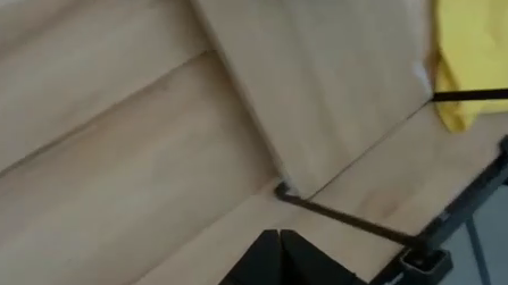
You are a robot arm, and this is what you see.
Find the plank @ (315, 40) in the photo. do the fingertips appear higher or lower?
In the photo, the fingertips appear lower than the plank @ (315, 40).

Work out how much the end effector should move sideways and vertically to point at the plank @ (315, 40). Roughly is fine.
That's 5 cm to the right and 7 cm up.

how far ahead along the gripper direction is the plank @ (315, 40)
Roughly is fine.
Looks like 26 cm.

